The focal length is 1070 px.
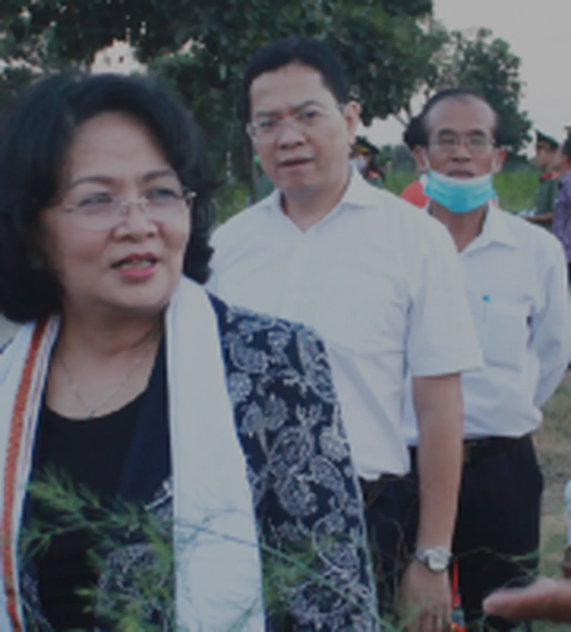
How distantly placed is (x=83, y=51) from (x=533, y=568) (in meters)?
9.59

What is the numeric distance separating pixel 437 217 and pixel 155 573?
2215 mm

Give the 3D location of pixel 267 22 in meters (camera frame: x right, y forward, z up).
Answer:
(-0.16, 9.96, 2.72)

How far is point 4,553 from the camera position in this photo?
1.83 meters

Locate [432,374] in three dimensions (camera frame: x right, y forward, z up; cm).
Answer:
(36, 264, -14)

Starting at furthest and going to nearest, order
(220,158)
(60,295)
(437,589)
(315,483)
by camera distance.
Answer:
(220,158) → (437,589) → (60,295) → (315,483)

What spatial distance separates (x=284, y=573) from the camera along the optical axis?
155cm

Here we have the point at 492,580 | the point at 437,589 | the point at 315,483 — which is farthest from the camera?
the point at 492,580

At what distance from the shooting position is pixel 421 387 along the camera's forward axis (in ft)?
8.78

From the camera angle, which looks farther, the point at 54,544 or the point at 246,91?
the point at 246,91

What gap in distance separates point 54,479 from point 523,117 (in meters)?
72.4

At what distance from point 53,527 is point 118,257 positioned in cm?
49

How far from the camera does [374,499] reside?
261 centimetres

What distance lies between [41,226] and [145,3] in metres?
9.04

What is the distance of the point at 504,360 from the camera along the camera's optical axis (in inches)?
129

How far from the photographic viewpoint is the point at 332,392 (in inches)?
75.8

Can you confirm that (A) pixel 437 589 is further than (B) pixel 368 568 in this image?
Yes

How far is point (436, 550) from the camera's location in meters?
2.60

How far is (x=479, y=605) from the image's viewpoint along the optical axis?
3.25m

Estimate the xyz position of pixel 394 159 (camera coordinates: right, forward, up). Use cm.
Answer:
(405, 3984, 581)

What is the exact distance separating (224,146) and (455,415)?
11575mm

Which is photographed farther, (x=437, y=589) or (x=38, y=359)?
(x=437, y=589)

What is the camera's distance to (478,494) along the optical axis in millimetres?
3256
